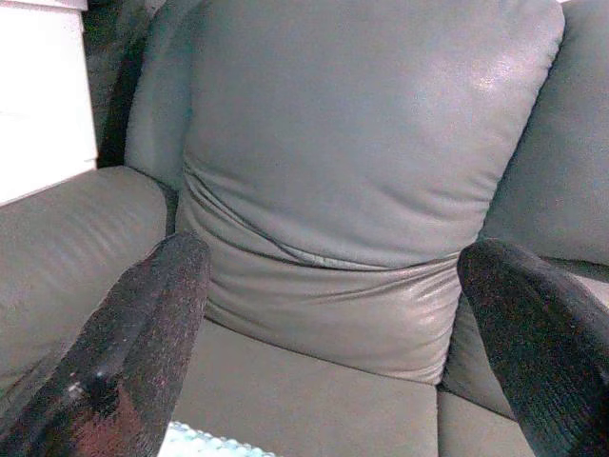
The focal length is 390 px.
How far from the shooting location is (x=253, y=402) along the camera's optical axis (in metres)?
0.524

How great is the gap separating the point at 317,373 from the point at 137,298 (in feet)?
1.840

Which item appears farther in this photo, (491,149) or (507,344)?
(491,149)

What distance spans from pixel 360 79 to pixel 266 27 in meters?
0.153

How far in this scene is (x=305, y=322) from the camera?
1.955 feet

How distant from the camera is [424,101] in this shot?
49.7 cm

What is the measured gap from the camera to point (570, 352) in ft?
0.207

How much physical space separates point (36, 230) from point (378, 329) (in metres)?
0.520

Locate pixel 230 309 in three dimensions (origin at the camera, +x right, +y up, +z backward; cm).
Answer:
(-12.1, -13.7, -61.9)

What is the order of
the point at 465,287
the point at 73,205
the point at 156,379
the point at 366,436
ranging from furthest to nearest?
the point at 73,205 → the point at 366,436 → the point at 465,287 → the point at 156,379

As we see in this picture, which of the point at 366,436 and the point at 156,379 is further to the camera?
the point at 366,436

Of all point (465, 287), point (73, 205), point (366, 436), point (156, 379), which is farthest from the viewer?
point (73, 205)

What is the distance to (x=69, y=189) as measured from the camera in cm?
64.7

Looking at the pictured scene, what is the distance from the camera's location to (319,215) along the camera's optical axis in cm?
55.7

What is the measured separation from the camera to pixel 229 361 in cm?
57.7

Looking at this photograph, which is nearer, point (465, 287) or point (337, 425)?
point (465, 287)

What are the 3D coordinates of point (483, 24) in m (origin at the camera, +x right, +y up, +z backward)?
(0.231, 0.262, -0.505)

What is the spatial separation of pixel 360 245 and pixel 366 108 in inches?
7.50

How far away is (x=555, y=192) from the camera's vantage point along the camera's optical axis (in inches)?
20.83

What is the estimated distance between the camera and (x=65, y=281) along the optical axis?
0.543m

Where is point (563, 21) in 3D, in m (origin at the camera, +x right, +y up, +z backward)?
(0.346, 0.274, -0.524)

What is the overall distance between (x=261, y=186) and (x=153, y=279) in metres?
0.502

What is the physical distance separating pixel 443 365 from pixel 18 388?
0.598 m
